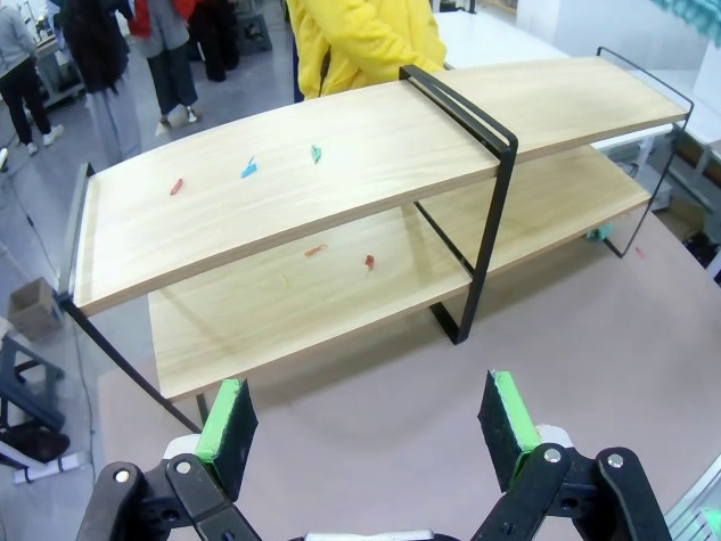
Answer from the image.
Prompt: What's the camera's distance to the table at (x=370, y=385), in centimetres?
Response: 59.1 centimetres

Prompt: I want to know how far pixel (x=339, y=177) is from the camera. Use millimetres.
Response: 359 millimetres

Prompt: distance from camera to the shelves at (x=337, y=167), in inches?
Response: 14.5 inches

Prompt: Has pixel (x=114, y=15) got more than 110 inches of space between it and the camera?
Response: no

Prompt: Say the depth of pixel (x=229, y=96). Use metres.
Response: 2.943 metres

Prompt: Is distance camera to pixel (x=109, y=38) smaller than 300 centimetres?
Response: yes

